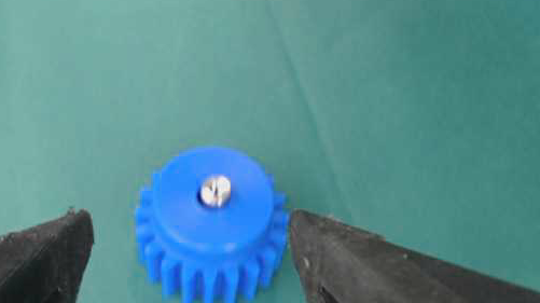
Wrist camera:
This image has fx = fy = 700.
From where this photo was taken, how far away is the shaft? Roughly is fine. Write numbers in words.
Eleven inches

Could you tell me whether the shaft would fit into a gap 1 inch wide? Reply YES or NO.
YES

